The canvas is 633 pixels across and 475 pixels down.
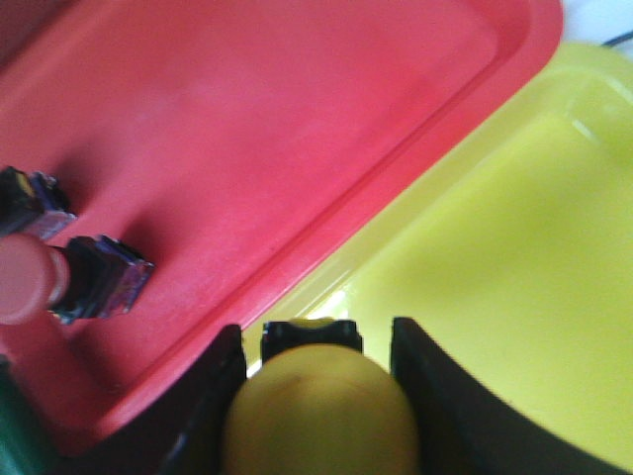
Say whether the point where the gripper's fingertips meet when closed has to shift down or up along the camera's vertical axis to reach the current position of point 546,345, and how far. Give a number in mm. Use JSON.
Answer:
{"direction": "down", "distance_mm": 23}

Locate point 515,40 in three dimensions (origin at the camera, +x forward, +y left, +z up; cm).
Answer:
(22.8, -9.1, 8.7)

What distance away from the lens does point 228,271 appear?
0.255 m

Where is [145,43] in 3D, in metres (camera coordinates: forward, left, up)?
(0.276, 0.098, 0.104)

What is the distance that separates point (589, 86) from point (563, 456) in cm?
20.2

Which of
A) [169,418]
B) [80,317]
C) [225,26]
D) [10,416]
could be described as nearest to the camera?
[169,418]

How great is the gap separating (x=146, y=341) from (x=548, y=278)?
0.204 metres

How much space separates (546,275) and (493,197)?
44 millimetres

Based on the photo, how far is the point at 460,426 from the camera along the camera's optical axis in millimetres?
71

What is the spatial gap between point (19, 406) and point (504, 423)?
0.222 m

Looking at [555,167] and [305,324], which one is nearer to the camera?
[305,324]

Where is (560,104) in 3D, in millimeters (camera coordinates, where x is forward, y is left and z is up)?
(231, -114, 58)

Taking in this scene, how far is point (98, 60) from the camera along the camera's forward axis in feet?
0.914

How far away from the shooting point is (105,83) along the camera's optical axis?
27.7 centimetres

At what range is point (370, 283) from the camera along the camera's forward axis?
0.242m

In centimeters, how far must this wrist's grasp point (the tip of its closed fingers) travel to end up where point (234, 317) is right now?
11.3

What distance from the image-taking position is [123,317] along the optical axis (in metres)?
0.263

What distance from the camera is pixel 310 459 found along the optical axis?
8.2 cm

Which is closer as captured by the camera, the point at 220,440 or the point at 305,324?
the point at 220,440

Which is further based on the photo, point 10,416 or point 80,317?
point 80,317

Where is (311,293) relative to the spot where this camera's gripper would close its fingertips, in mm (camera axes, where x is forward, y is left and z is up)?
(116, 5, 0)

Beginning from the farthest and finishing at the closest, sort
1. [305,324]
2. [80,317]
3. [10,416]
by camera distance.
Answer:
[80,317] → [10,416] → [305,324]

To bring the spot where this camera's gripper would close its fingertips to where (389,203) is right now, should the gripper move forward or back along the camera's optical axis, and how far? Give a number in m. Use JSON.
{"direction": "forward", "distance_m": 0.101}

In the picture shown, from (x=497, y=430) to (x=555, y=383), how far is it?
0.177 m

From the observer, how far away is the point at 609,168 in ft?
0.745

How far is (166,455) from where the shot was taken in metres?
0.066

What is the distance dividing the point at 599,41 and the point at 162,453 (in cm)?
25.8
